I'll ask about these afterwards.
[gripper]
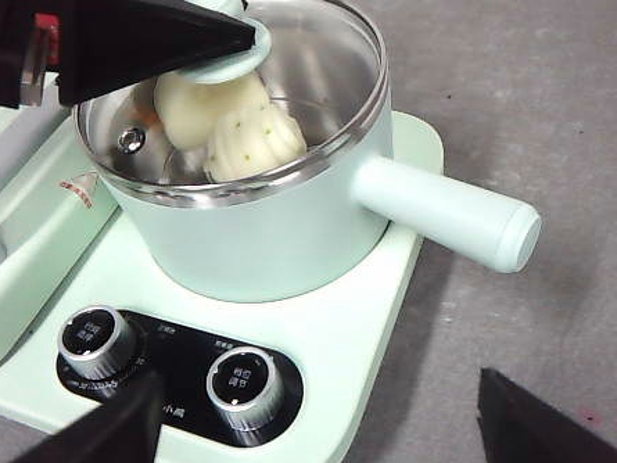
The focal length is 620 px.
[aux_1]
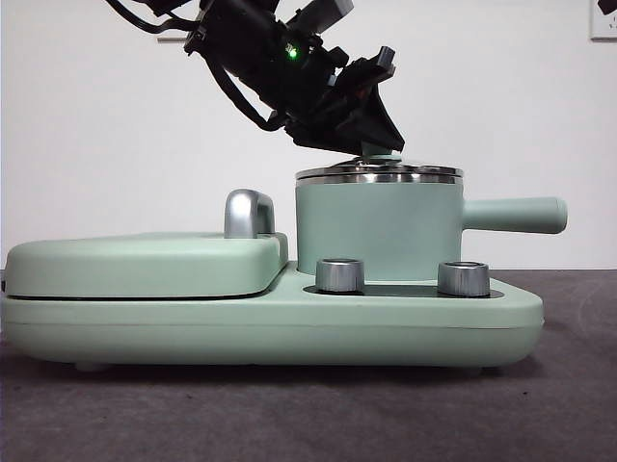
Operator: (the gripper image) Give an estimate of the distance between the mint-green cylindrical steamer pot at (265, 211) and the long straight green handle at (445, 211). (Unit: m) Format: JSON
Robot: {"estimate_m": 0.081}
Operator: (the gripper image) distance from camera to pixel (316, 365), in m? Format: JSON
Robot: {"estimate_m": 0.307}
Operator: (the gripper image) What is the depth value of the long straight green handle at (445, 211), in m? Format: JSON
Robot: {"estimate_m": 0.277}
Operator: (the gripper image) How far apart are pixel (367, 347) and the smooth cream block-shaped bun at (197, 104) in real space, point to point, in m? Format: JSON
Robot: {"estimate_m": 0.162}
